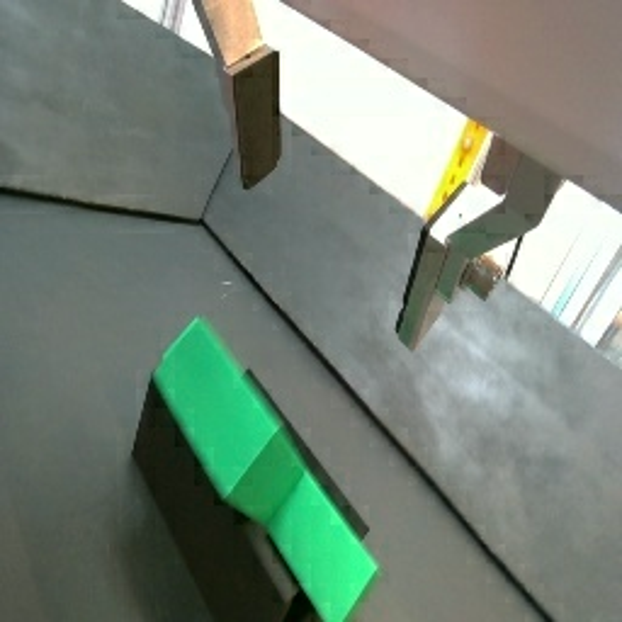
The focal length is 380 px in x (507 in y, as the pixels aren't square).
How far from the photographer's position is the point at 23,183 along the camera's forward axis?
0.375m

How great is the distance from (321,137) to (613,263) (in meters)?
0.457

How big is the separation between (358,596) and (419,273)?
0.127m

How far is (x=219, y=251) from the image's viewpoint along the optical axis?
51.9 centimetres

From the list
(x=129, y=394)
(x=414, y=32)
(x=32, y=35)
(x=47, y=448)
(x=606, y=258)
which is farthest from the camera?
(x=606, y=258)

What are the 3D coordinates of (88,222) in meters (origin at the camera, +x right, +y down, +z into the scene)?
(-0.233, -0.074, 0.409)

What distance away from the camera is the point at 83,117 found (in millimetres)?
425

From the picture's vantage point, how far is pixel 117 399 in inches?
10.24

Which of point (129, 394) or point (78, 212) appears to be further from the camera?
point (78, 212)

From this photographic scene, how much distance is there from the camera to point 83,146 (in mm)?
423

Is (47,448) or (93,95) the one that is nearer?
(47,448)

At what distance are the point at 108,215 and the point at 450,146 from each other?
464 millimetres

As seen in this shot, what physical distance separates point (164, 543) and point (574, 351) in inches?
15.94

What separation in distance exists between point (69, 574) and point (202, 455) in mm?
82

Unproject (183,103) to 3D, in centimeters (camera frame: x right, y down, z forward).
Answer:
(-17.0, -22.3, 53.3)

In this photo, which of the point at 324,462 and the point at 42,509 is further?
the point at 324,462

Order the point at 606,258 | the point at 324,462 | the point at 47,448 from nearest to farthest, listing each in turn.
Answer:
the point at 47,448, the point at 324,462, the point at 606,258

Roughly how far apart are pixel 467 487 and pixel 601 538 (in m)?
0.106

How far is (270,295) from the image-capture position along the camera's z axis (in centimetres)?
48.2

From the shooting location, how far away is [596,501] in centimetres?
32.9

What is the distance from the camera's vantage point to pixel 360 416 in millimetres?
393

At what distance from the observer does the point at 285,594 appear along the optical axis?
16.1cm

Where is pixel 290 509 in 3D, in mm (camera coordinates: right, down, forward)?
(-7, 76, 197)
